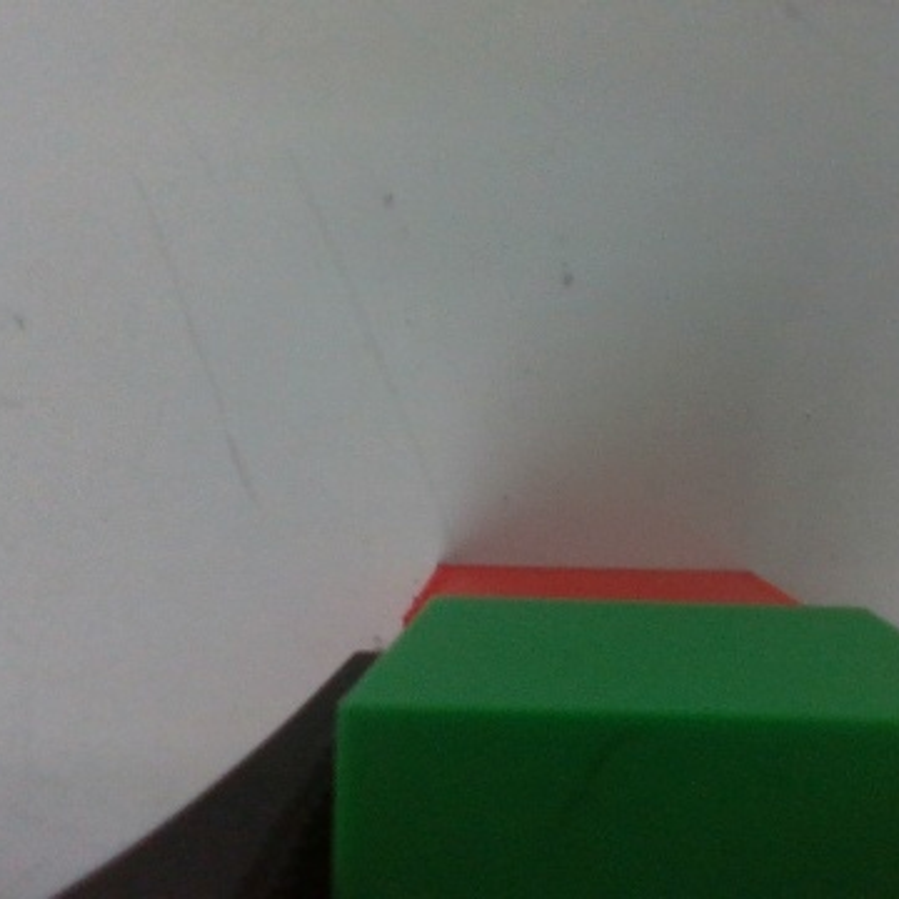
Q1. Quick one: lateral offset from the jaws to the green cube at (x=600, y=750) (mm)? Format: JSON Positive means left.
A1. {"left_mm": 5}

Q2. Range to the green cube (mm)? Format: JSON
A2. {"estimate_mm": 82}

